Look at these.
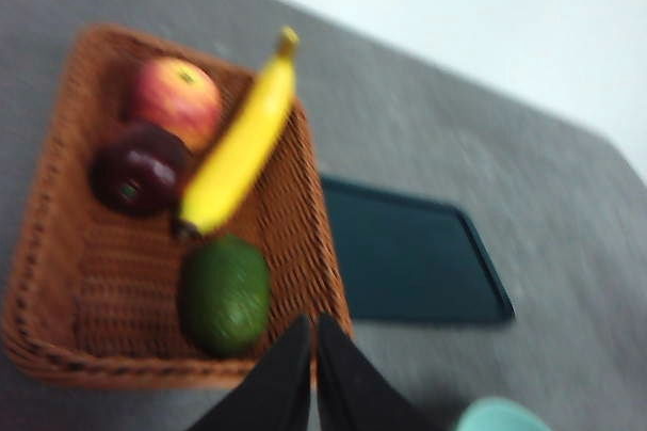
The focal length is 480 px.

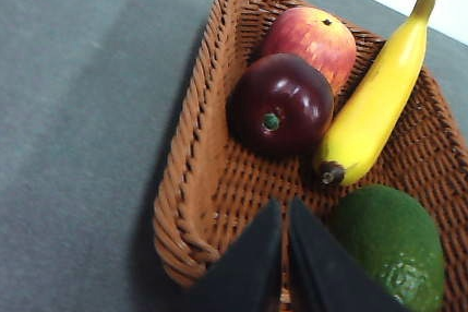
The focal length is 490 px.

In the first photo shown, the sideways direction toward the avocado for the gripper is left.
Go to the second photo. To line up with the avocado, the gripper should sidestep right.
